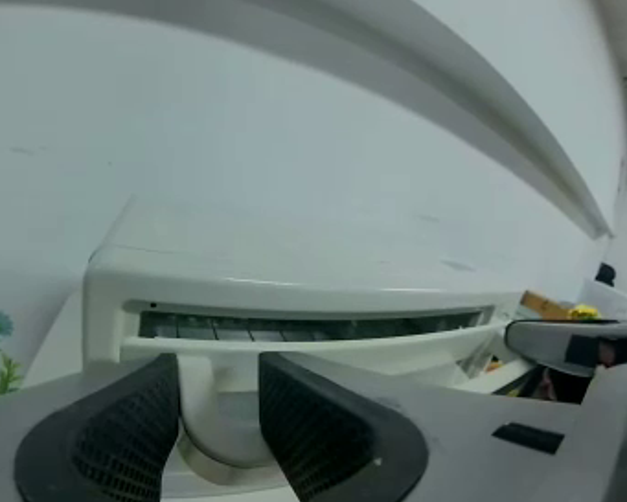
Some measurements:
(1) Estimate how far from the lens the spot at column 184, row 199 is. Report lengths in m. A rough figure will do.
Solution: 0.49 metres
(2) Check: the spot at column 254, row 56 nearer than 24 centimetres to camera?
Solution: no
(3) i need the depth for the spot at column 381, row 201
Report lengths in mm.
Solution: 742 millimetres
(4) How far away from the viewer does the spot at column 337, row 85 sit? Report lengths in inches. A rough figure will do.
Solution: 23 inches
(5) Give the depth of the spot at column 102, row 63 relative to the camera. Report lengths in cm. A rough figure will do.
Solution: 32 centimetres
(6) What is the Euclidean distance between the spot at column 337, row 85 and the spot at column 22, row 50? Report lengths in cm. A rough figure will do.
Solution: 65 centimetres
